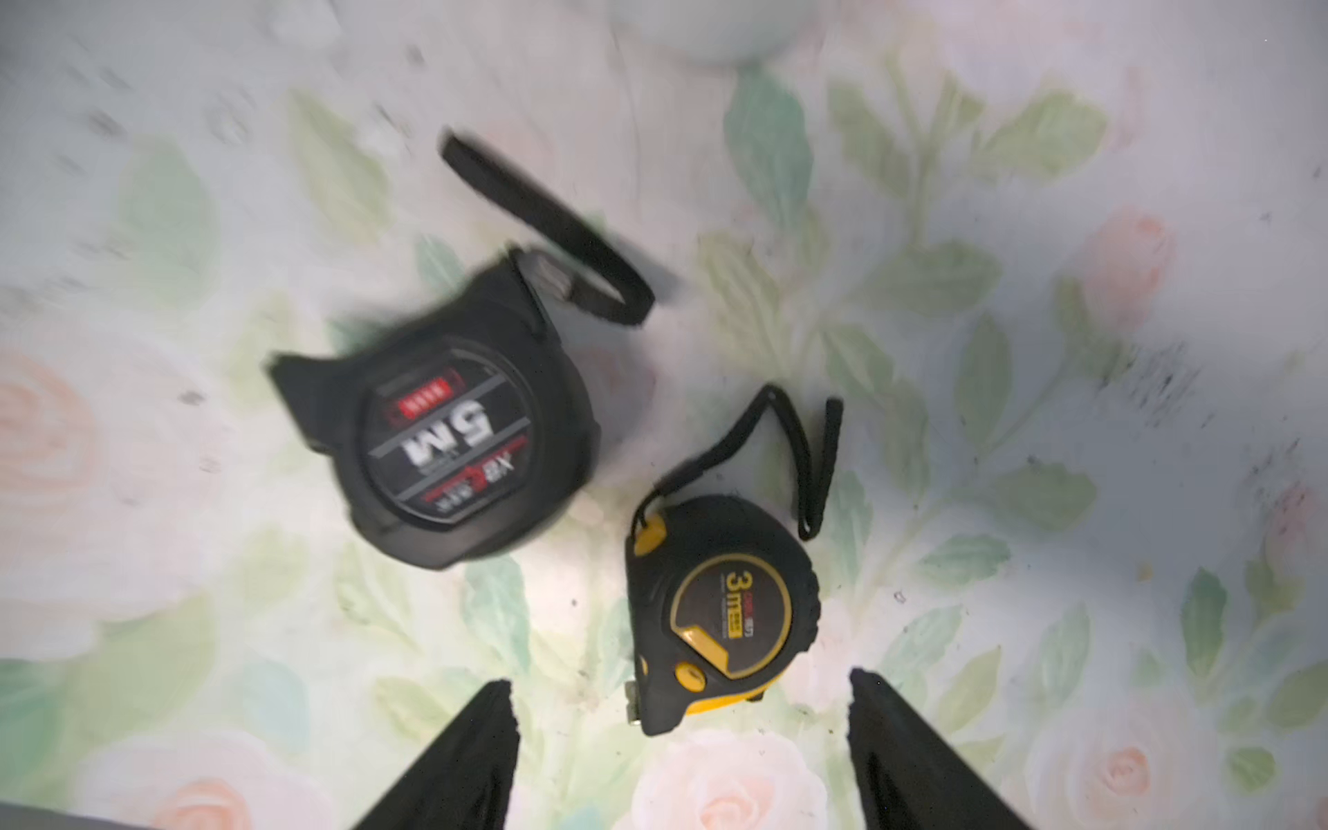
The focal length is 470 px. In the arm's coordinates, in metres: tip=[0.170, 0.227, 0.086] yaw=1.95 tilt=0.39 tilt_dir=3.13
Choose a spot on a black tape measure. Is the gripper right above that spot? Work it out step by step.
Black tape measure: at (721, 580)
Spot straight below the gripper: (649, 594)
Offset right in the image ≈ 0.022 m
Offset up in the image ≈ 0.004 m
Image right, in the arm's axes = (cos(yaw), sin(yaw)) = (cos(1.95), sin(1.95)) = (-0.370, 0.929)
Image up, in the arm's axes = (-sin(yaw), cos(yaw)) = (-0.929, -0.370)
Move = offset right × image right + offset up × image up = 0.022 × (-0.370, 0.929) + 0.004 × (-0.929, -0.370) = (-0.012, 0.019) m
Goal = tip + move = (0.170, 0.227) + (-0.012, 0.019) = (0.158, 0.246) m
Length of the move = √((-0.012)² + 0.019²) = 0.022 m
Lined up (within 0.02 m)? 0.022 ≥ 0.02, so no
